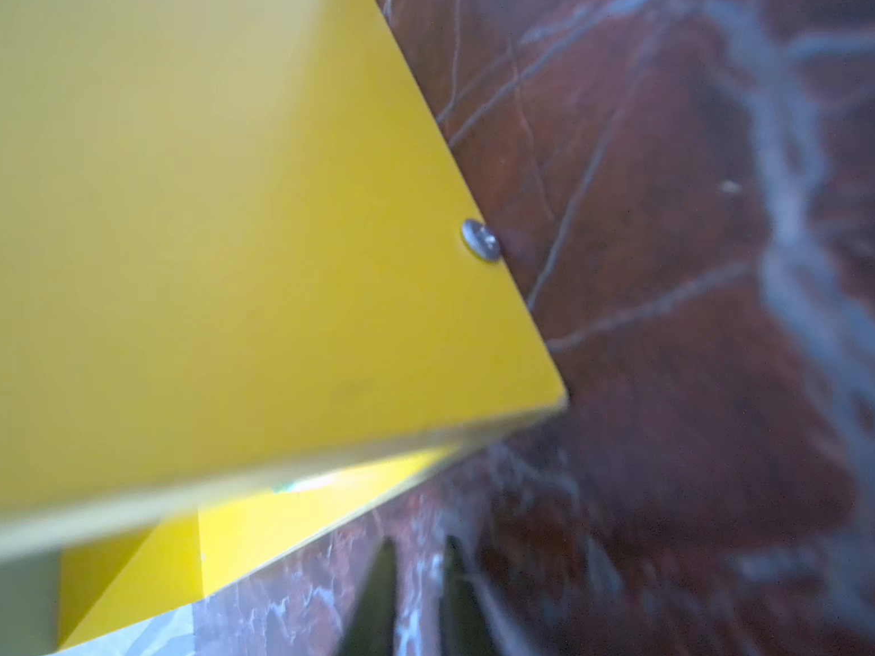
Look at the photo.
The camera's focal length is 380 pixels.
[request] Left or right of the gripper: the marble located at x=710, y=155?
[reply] right
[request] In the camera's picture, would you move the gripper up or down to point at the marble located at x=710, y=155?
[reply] up
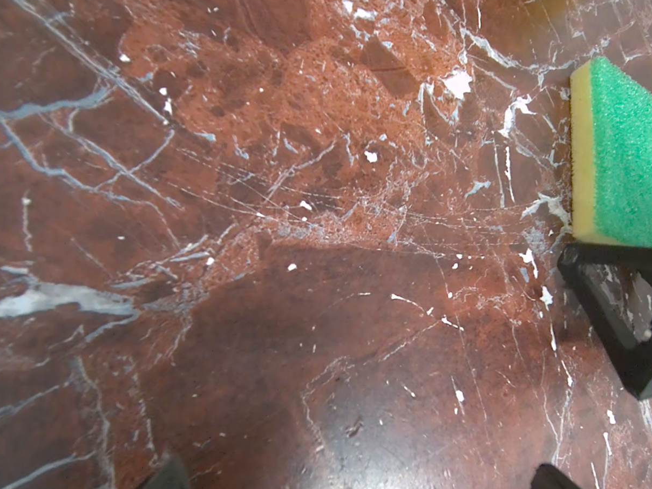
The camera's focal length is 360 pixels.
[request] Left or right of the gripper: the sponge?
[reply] right
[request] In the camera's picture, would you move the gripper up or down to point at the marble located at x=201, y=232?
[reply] up
